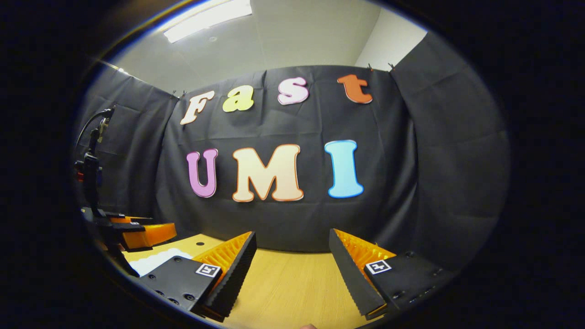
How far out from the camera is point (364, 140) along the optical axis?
0.670 meters

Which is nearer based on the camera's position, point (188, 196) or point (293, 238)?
point (293, 238)

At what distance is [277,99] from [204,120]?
20.29 inches

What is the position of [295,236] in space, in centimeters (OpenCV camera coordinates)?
(1.1, 39.0, 66.0)

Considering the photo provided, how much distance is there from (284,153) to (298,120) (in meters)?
0.221

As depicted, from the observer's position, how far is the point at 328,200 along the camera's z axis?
65.6 centimetres

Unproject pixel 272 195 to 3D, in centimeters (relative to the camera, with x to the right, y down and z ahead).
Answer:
(-9.9, 14.8, 69.5)

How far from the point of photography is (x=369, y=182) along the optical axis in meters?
0.636

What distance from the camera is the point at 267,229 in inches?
26.76

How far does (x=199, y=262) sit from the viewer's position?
6.7 centimetres

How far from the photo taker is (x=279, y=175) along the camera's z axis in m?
0.704

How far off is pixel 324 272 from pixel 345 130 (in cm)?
76.9

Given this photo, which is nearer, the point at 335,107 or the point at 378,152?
the point at 378,152

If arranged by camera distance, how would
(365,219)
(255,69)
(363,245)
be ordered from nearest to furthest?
(363,245) < (365,219) < (255,69)

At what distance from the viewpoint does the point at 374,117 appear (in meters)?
0.680

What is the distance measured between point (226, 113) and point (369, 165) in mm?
904

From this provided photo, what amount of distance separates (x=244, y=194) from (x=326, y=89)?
83.0cm

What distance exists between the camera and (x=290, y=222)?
669 mm

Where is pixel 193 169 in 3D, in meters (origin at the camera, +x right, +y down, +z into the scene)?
(-0.615, 0.008, 0.752)

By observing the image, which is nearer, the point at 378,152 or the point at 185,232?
the point at 378,152

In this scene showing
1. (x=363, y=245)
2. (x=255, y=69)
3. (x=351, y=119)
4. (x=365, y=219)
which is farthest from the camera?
(x=255, y=69)

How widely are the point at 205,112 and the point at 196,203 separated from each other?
0.696 m

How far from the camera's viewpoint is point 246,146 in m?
0.738
